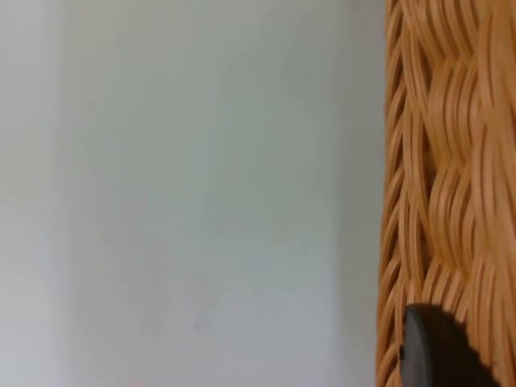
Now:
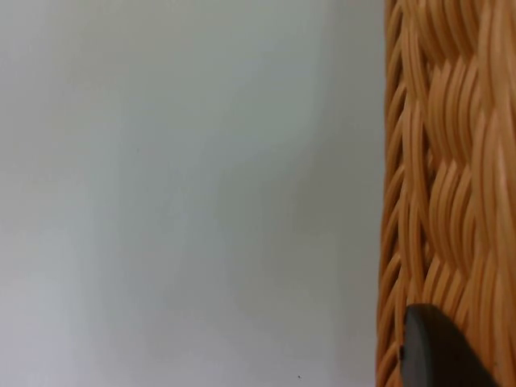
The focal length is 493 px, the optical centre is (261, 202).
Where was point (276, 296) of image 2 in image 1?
[131, 266]
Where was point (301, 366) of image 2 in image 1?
[188, 321]
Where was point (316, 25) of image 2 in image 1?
out of view
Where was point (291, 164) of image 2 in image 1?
[92, 125]
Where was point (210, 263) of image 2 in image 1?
[36, 263]
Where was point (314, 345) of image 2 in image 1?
[196, 296]
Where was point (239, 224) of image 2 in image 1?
[53, 212]
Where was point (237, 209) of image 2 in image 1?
[44, 197]
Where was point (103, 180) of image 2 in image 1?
out of view
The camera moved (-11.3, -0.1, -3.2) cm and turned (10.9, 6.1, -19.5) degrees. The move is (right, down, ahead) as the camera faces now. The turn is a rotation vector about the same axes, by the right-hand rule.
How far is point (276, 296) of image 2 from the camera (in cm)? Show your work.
Match in image 1: (131, 266)
Lens distortion: small
With the camera's turn undone = (131, 266) rotated by (-10.9, -6.1, 19.5) degrees = (36, 306)
Parallax in x = 36 - 276 = -240 px
Pixels from centre = 36 - 261 = -225 px
Depth = (focal length × move right - pixels from centre × move ahead) / parallax = (493 × (-11.3) - (-225) × (-3.2)) / (-240) = (-5570.9 - 720) / (-240) = -6290.9 / (-240) = 26.2 cm
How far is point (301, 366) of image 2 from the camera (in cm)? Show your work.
Match in image 1: (188, 321)
Lens distortion: small
With the camera's turn undone = (188, 321) rotated by (-10.9, -6.1, 19.5) degrees = (72, 385)
Parallax in x = 72 - 301 = -229 px
Pixels from centre = 72 - 261 = -189 px
Depth = (focal length × move right - pixels from centre × move ahead) / parallax = (493 × (-11.3) - (-189) × (-3.2)) / (-229) = (-5570.9 - 604.8) / (-229) = -6175.7 / (-229) = 27.0 cm
